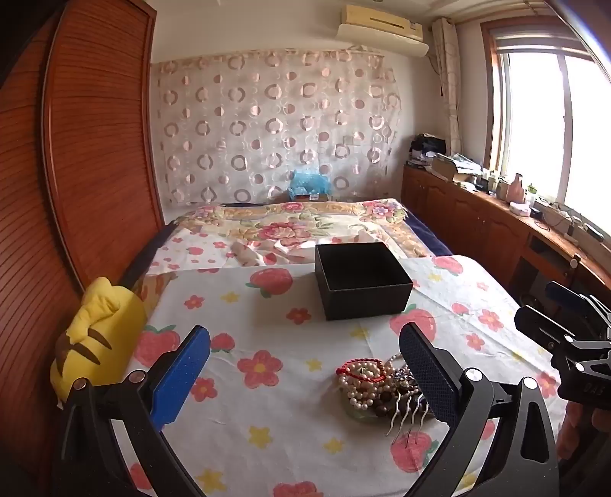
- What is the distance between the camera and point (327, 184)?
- 202.5 centimetres
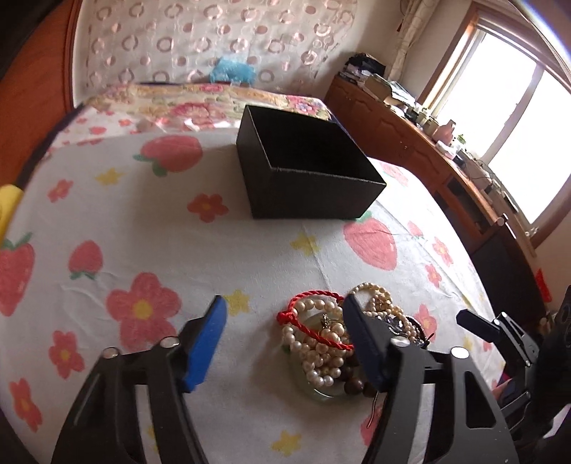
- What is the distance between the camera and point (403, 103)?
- 128.7 centimetres
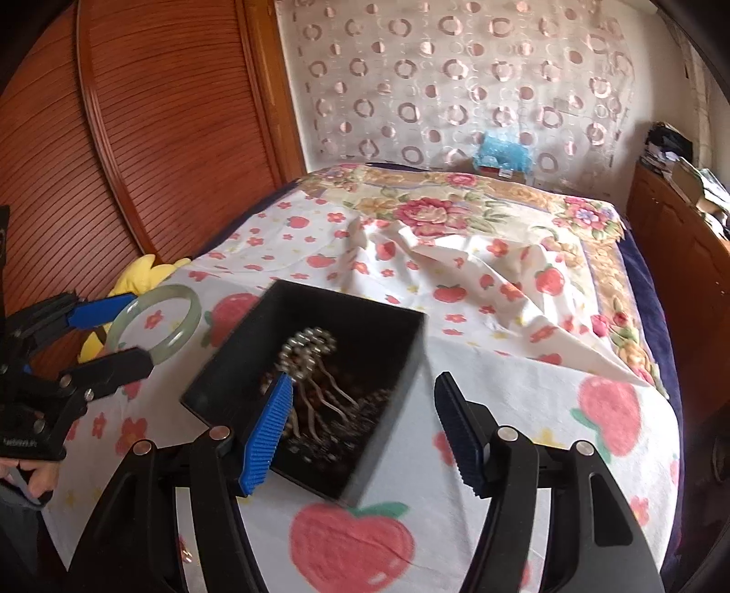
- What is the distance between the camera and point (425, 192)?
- 103.3 centimetres
